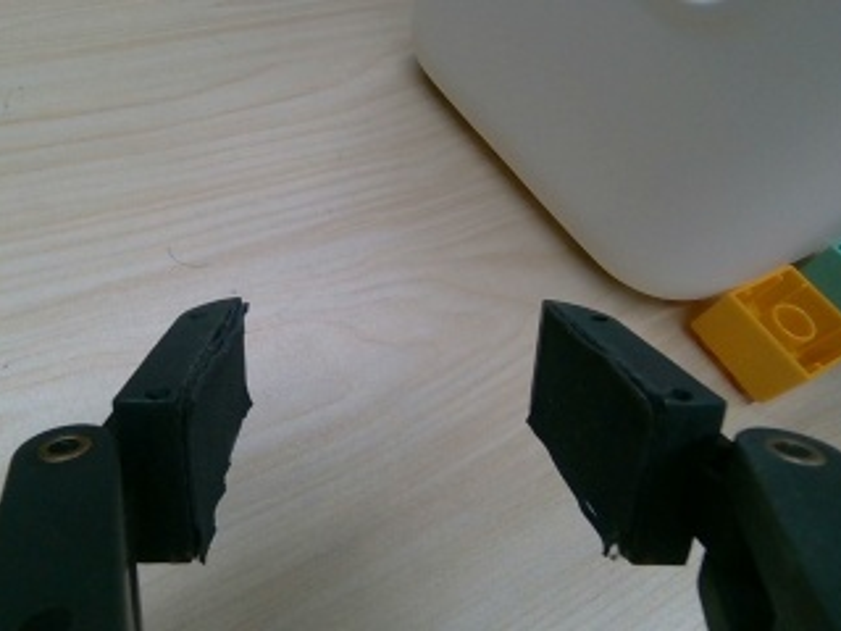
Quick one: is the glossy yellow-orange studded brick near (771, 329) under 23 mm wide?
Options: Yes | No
No
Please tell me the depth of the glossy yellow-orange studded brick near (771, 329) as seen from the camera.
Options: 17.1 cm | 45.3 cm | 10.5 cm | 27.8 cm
17.1 cm
